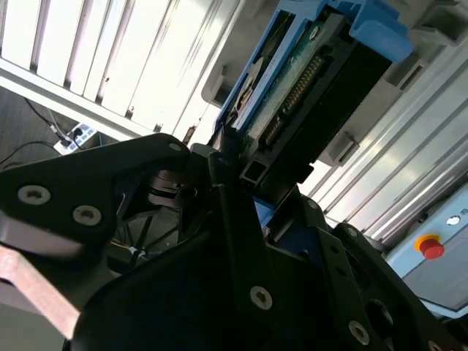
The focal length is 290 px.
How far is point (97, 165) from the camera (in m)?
0.08
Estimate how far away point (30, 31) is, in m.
0.32
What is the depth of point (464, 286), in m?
0.49
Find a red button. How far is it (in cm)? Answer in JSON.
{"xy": [433, 250], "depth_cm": 41.3}
